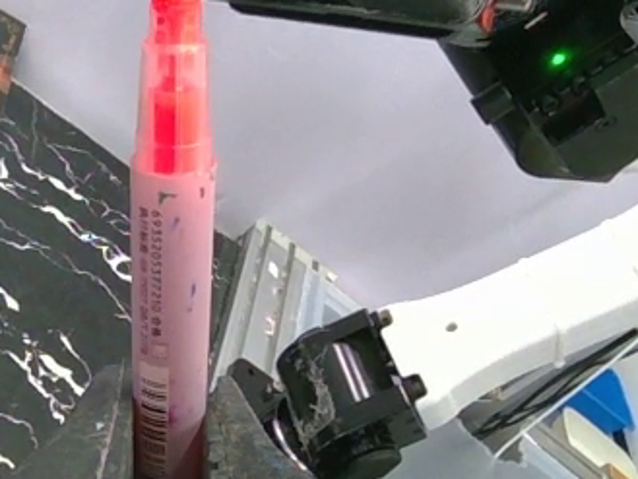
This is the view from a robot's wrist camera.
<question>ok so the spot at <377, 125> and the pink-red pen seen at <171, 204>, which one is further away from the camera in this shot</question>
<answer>The spot at <377, 125> is the farther one.</answer>
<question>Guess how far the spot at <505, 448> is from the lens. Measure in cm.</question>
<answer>Maybe 84.4 centimetres.</answer>
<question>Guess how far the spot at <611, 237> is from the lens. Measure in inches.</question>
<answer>Somewhere near 19.0 inches.</answer>
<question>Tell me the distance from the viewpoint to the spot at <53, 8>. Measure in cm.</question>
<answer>68.2 centimetres, roughly.</answer>
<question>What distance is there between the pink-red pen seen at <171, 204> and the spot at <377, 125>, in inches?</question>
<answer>Straight line: 24.9 inches.</answer>
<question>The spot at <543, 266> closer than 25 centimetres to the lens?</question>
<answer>no</answer>
